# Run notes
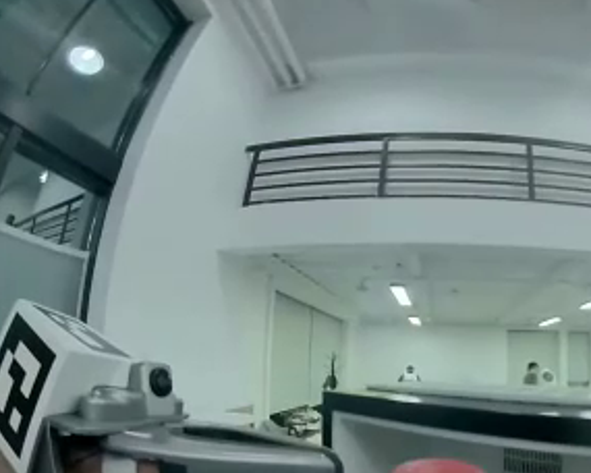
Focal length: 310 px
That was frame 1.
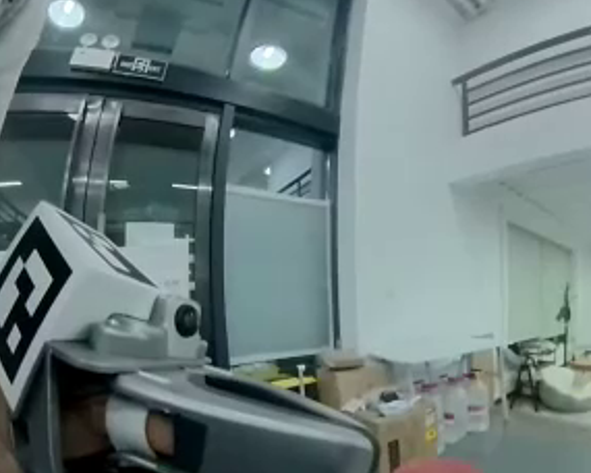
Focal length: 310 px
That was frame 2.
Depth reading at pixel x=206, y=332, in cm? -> Approx. 222 cm.
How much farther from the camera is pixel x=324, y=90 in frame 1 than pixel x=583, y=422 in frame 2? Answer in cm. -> 249 cm.
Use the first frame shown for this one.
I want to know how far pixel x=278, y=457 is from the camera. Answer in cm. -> Approx. 12 cm.
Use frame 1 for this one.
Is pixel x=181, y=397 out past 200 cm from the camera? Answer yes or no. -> Yes.
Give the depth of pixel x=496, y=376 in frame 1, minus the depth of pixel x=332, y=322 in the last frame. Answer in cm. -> 200 cm.
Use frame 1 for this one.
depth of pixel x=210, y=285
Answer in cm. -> Approx. 348 cm.
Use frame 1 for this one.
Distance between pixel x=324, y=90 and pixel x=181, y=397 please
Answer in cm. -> Approx. 388 cm.
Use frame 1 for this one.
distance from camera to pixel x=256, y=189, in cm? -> Approx. 391 cm.
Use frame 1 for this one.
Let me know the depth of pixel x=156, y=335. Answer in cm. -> Approx. 277 cm.
